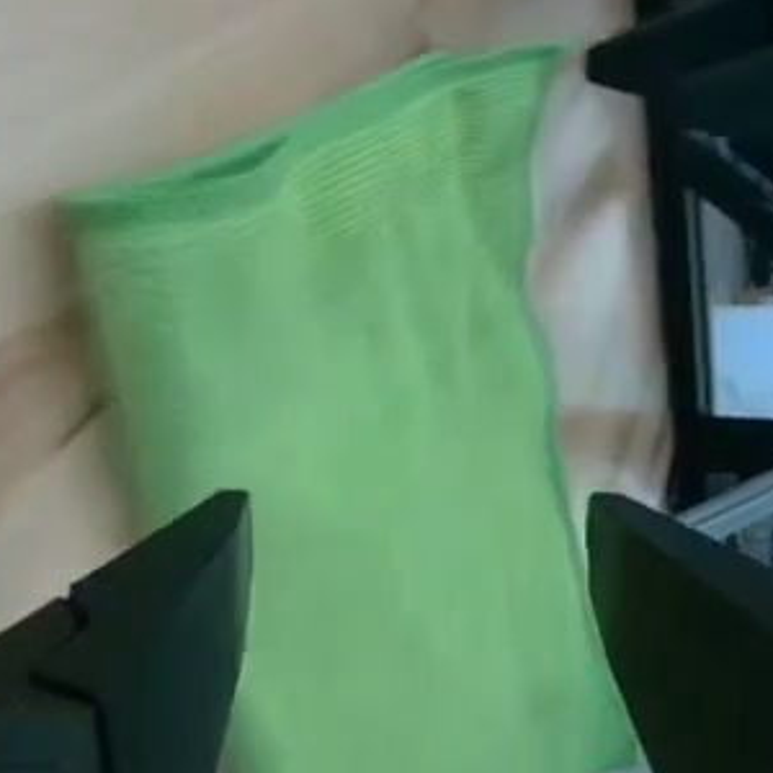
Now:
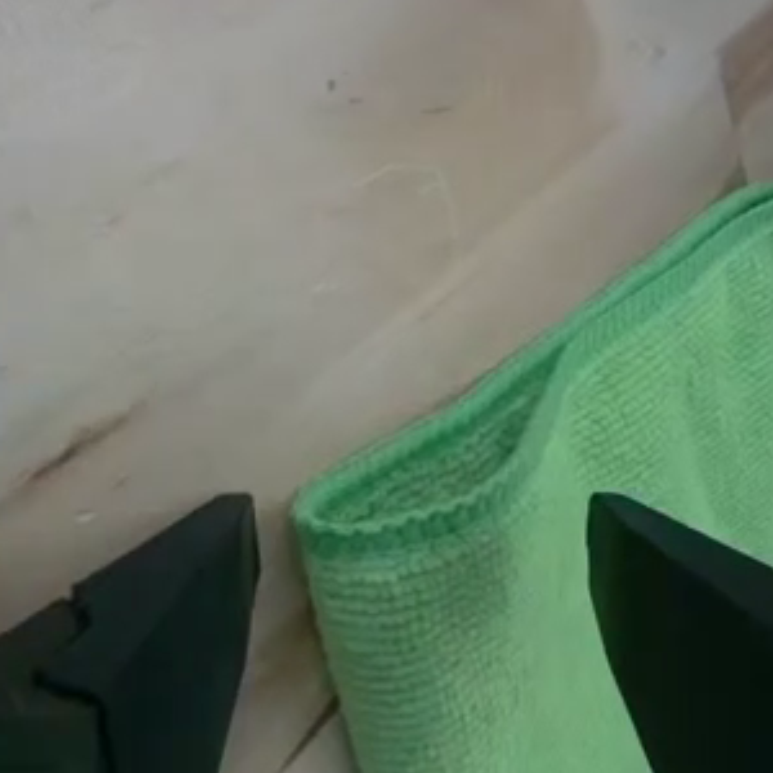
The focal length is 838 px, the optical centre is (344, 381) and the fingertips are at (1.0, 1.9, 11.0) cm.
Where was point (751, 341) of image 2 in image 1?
[438, 176]
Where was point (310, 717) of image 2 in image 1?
[74, 417]
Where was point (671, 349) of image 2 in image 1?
[373, 166]
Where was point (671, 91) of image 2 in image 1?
out of view
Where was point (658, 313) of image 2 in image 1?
[368, 126]
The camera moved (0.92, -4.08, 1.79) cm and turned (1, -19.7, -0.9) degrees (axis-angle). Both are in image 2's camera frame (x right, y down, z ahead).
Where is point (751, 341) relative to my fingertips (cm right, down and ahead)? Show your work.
Match in image 1: (438, 176)
Lens distortion: small
Corrected for the turn = (438, 176) rotated by (-1, 19.7, 0.9) degrees = (757, 175)
Parallax in y = 175 - 341 = -166 px
Pixels from centre = 175 - 381 = -206 px
Depth = (focal length × move down - pixels from centre × move ahead) / parallax = (838 × (-4.08) - (-206) × 1.79) / (-166) = (-3419.04 - (-368.74)) / (-166) = -3050.3 / (-166) = 18.4 cm
Right of the camera = (x - centre x) × depth / focal length = (751 - 344) × 18.4 / 838 = 8.9 cm
Down from the camera = (y - centre y) × depth / focal length = (341 - 381) × 18.4 / 838 = -0.9 cm
Offset = (right, down, depth) - fingertips = (8.9, -0.9, 18.4) - (1.0, 1.9, 11.0) = (7.9, -2.8, 7.4) cm
Is that point where the fingertips would close? no
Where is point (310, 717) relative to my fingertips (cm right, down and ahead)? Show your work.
Match in image 1: (74, 417)
Lens distortion: small
Corrected for the turn = (74, 417) rotated by (-1, 19.7, 0.9) degrees = (370, 428)
Parallax in y = 428 - 717 = -289 px
Pixels from centre = 428 - 381 = 47 px
Depth = (focal length × move down - pixels from centre × move ahead) / parallax = (838 × (-4.08) - 47 × 1.79) / (-289) = (-3419.04 - 84.13) / (-289) = -3503.17 / (-289) = 12.1 cm
Right of the camera = (x - centre x) × depth / focal length = (310 - 344) × 12.1 / 838 = -0.5 cm
Down from the camera = (y - centre y) × depth / focal length = (717 - 381) × 12.1 / 838 = 4.9 cm
Offset = (right, down, depth) - fingertips = (-0.5, 4.9, 12.1) - (1.0, 1.9, 11.0) = (-1.5, 3.0, 1.1) cm
Is that point where the fingertips would close? no
